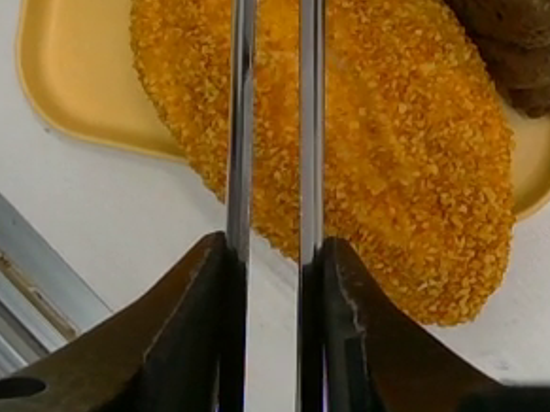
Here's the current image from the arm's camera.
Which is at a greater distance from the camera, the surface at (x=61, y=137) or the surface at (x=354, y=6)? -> Seen from the camera, of the surface at (x=61, y=137) and the surface at (x=354, y=6) the further one is the surface at (x=61, y=137).
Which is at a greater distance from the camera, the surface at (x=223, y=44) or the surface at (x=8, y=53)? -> Seen from the camera, of the surface at (x=223, y=44) and the surface at (x=8, y=53) the further one is the surface at (x=8, y=53).
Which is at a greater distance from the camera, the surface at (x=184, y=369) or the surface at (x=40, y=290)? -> Seen from the camera, of the surface at (x=184, y=369) and the surface at (x=40, y=290) the further one is the surface at (x=40, y=290).
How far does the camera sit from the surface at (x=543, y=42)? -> The distance from the camera to the surface at (x=543, y=42) is 0.217 m.
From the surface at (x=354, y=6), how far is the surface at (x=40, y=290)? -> In the real scene, the surface at (x=354, y=6) and the surface at (x=40, y=290) are separated by 0.201 m, point to point.
